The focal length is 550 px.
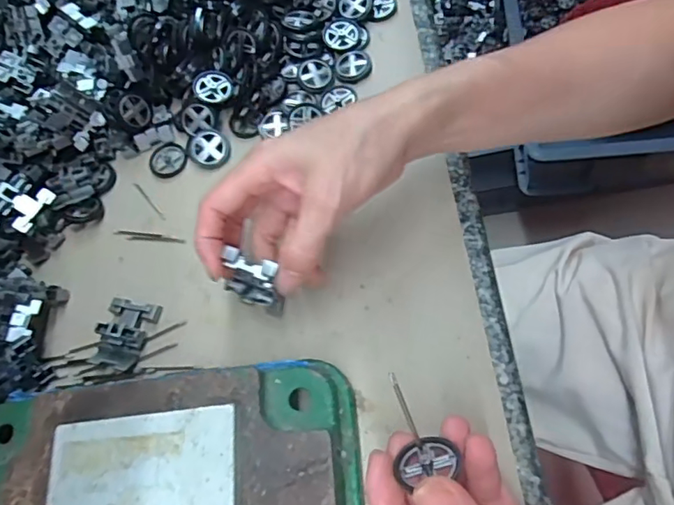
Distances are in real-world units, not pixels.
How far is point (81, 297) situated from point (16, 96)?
175 mm

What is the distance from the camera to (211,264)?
296mm

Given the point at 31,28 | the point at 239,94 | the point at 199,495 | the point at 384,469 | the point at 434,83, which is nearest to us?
the point at 384,469

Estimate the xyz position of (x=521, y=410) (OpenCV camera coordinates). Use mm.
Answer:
(98, 84, 290)

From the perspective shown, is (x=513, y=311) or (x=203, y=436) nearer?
(x=203, y=436)

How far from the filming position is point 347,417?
29.2 centimetres

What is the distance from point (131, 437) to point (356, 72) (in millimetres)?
280

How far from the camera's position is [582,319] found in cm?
44.9

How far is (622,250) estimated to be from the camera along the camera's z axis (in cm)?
47.3

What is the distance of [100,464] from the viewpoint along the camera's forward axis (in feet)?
0.865

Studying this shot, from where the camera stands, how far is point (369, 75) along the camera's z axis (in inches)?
15.60

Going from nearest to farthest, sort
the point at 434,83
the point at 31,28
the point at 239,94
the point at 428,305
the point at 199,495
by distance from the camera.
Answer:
1. the point at 199,495
2. the point at 434,83
3. the point at 428,305
4. the point at 239,94
5. the point at 31,28

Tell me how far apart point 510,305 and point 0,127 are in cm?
43.6

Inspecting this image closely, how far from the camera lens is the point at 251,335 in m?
0.331

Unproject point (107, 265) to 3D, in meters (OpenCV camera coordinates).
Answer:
(-0.157, 0.009, 0.376)

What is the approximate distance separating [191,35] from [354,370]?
270 mm

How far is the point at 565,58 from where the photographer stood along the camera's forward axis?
0.309 m

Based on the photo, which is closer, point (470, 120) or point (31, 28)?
point (470, 120)

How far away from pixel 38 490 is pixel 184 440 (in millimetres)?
85

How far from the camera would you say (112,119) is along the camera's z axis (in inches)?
15.35

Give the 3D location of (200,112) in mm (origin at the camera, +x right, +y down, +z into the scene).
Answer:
(-98, -100, 391)

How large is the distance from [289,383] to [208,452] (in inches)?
2.14

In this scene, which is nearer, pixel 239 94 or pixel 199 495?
pixel 199 495
